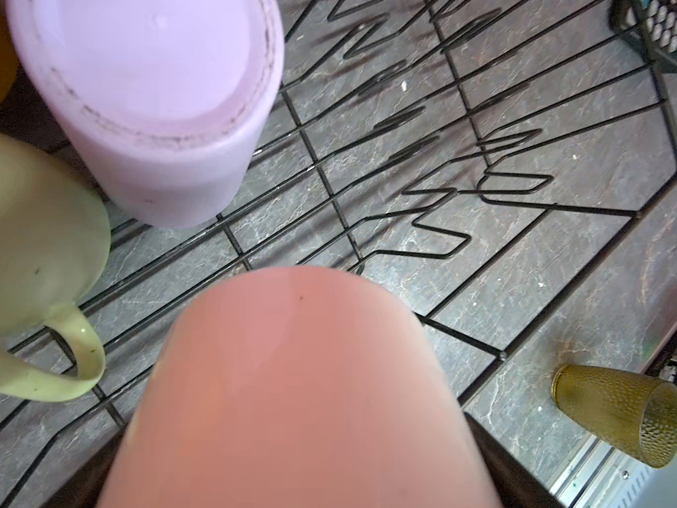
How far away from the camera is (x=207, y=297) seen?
79 millimetres

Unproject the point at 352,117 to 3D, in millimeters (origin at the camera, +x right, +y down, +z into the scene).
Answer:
(10, -101, 264)

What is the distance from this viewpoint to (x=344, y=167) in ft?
0.864

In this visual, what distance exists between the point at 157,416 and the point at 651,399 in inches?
18.36

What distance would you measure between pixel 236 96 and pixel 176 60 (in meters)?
0.015

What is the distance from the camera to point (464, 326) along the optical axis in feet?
1.115

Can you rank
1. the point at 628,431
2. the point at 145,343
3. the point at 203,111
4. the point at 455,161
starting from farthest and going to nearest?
1. the point at 628,431
2. the point at 455,161
3. the point at 145,343
4. the point at 203,111

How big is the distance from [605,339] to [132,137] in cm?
53.7

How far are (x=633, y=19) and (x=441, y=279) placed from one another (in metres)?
0.368

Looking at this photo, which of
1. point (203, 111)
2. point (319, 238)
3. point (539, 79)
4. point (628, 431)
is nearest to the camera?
point (203, 111)

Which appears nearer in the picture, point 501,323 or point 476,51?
point 476,51

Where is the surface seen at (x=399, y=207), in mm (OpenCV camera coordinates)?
(49, -37, 291)

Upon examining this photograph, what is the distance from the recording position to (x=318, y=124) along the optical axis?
9.87 inches

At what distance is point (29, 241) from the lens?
0.099 meters

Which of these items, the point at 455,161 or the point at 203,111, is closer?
the point at 203,111

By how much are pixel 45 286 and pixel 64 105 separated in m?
0.080

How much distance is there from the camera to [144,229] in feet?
0.657

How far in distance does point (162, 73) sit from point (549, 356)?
44.6 cm

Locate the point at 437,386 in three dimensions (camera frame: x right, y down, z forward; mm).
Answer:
(21, 27, 76)

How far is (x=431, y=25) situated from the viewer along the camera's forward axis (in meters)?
0.292

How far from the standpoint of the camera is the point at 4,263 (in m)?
0.088

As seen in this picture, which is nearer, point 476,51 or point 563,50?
point 476,51

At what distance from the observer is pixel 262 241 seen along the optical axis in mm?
237
